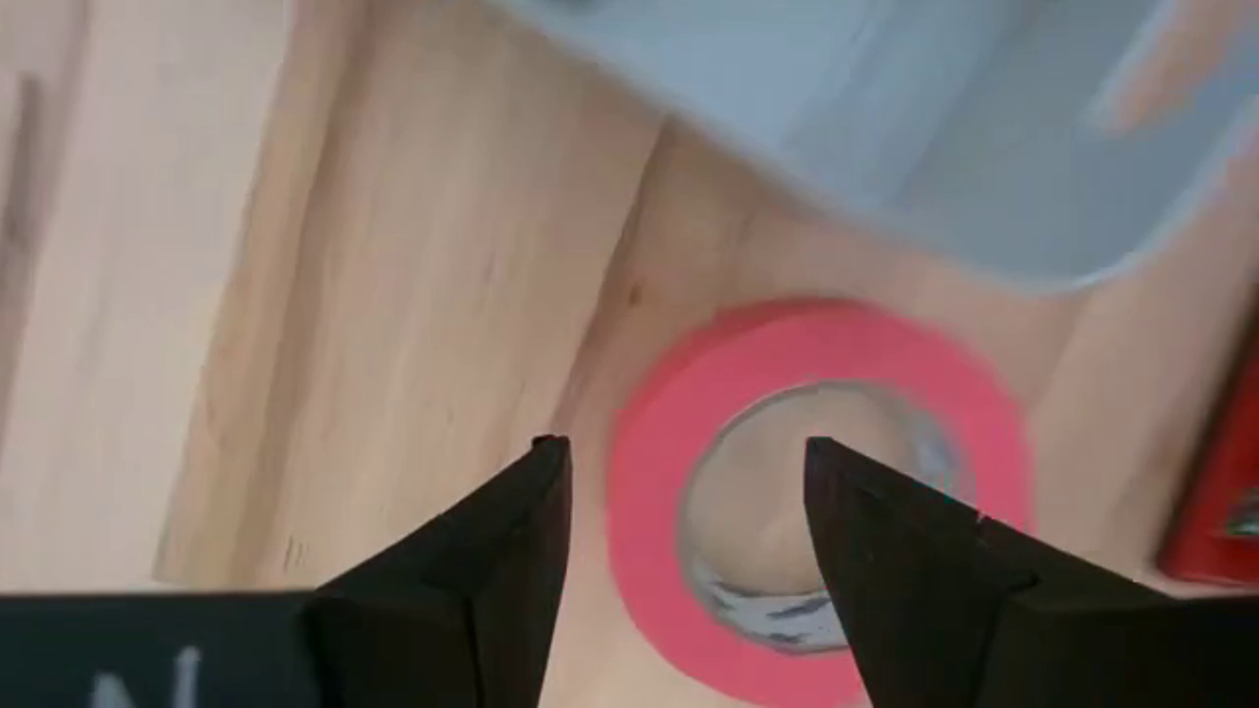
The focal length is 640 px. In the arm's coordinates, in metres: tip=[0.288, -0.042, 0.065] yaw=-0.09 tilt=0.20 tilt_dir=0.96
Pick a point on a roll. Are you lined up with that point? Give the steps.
Roll: pixel (659, 425)
Spot straight below the gripper: (658, 405)
Gap right in the image ≈ 0.000 m
Gap up in the image ≈ -0.005 m
Image right, in the arm's axes = (cos(yaw), sin(yaw)) = (cos(-0.09), sin(-0.09)) = (0.996, -0.090)
Image up, in the arm's axes = (-sin(yaw), cos(yaw)) = (0.090, 0.996)
Move = gap right × image right + gap up × image up = 0.000 × (0.996, -0.090) + (-0.005) × (0.090, 0.996) = (0.000, -0.005) m
New position = tip + move = (0.288, -0.042) + (0.000, -0.005) = (0.288, -0.047) m
Distance to move = √(0.000² + (-0.005)²) = 0.005 m
Lined up (within 0.02 m)? 0.005 < 0.02, so yes
